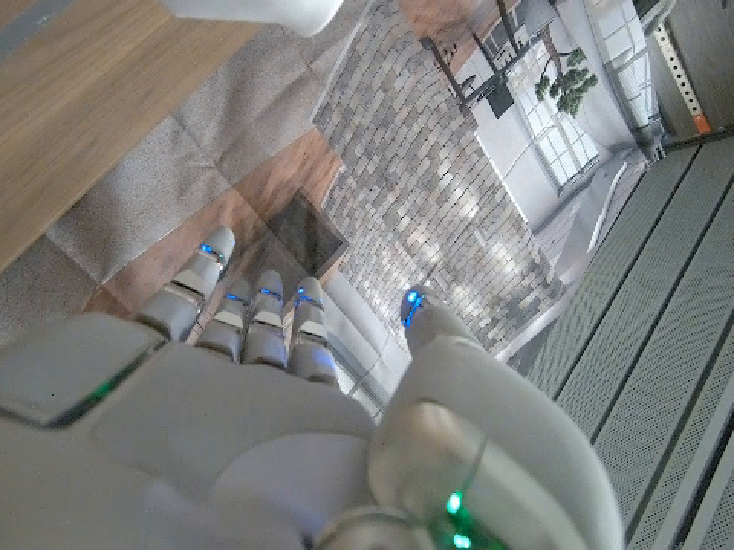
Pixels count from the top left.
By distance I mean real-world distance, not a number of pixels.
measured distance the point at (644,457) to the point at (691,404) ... 23 cm.
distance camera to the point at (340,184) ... 58 cm.
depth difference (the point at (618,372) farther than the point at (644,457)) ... 22 cm.
